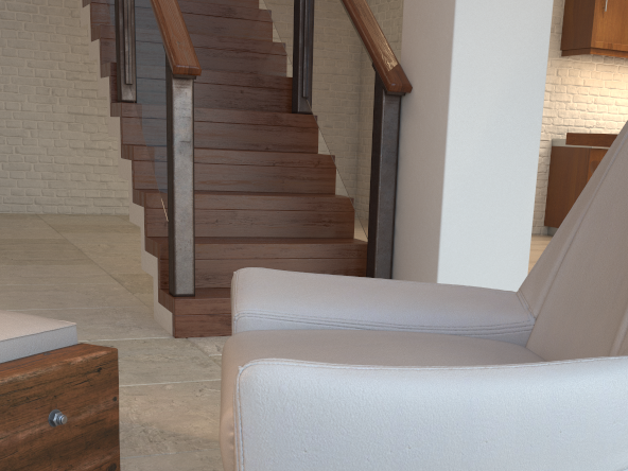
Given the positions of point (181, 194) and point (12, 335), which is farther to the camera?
point (181, 194)

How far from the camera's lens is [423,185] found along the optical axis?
3927 millimetres

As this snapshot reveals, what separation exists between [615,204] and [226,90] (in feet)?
11.5

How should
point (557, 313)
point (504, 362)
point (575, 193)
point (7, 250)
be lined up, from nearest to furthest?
point (504, 362) → point (557, 313) → point (7, 250) → point (575, 193)

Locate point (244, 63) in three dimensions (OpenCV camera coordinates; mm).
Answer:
(-367, -914, 5340)

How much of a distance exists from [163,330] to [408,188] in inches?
47.4

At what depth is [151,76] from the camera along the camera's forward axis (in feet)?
13.9

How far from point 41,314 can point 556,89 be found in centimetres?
619

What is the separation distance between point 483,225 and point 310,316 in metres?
2.01

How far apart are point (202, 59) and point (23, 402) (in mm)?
3686

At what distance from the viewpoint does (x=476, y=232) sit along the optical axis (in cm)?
385

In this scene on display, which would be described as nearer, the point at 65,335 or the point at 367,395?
the point at 367,395

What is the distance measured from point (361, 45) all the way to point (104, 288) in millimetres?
1813

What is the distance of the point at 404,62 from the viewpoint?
4.10 m

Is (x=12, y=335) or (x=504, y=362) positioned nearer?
(x=504, y=362)

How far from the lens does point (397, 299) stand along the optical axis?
79.8 inches

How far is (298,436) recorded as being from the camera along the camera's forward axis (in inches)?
46.3

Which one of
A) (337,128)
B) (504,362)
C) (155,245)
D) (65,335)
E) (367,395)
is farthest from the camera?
(337,128)

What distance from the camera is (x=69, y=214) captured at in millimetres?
8932

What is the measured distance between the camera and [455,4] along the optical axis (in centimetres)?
371

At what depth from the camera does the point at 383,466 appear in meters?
1.19

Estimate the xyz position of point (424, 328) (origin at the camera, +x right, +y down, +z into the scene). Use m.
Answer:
(0.24, 0.20, 1.99)

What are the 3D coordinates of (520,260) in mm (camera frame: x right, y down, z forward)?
(881, 101, 3949)
